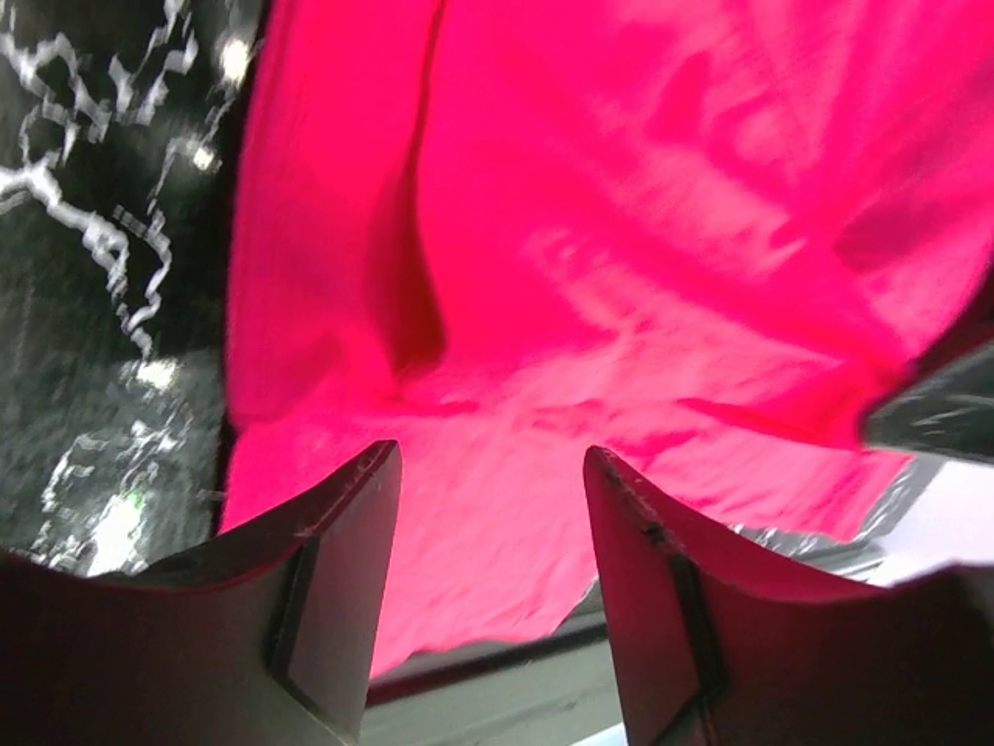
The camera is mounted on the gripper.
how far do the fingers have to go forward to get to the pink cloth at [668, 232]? 3.0 inches
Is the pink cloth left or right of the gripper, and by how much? Right 2.1 inches
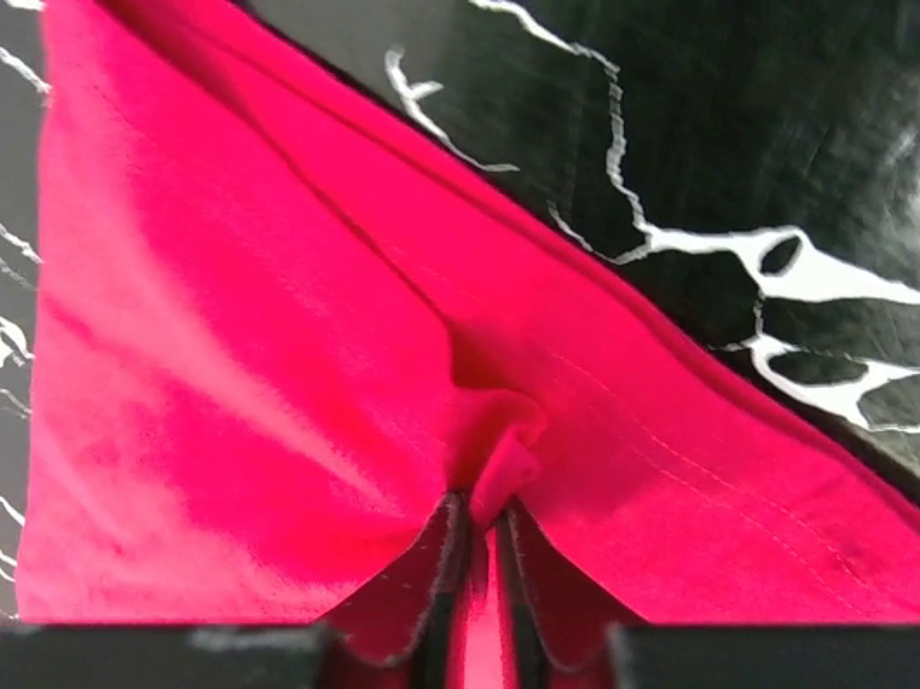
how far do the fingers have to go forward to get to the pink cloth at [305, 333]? 1.0 inches
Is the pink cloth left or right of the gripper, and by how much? Left 1.4 inches
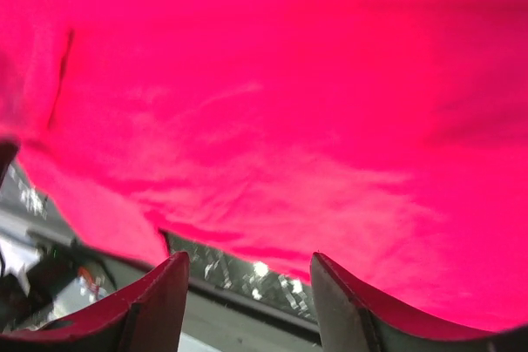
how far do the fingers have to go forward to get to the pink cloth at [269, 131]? 3.5 inches
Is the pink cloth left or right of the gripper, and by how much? Right 0.5 inches
